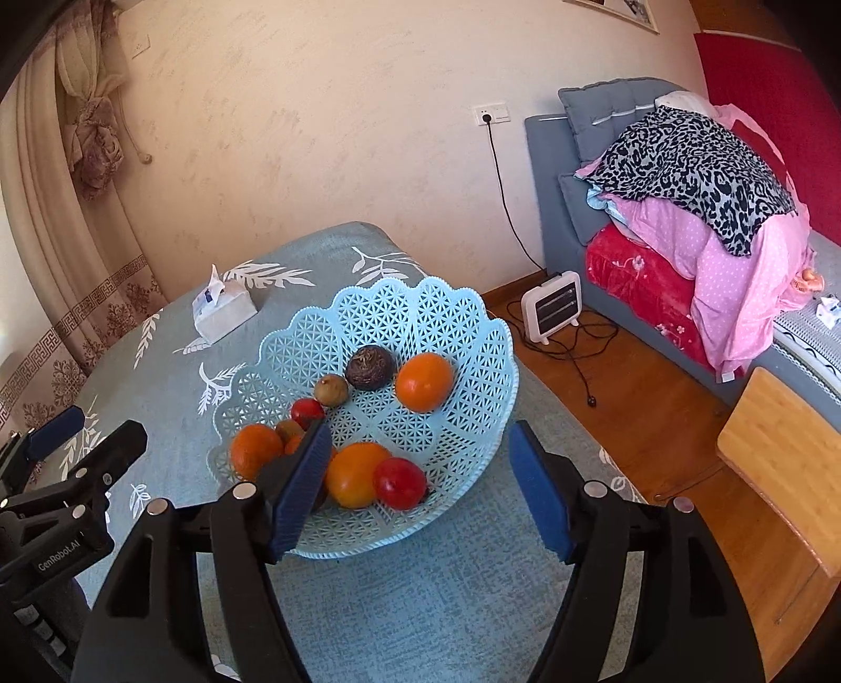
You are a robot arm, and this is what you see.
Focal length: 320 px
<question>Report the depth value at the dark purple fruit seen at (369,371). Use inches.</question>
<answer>9.5 in.</answer>
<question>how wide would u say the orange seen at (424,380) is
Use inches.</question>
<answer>1.6 in.</answer>
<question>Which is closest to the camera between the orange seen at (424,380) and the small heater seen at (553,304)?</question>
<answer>The orange.</answer>
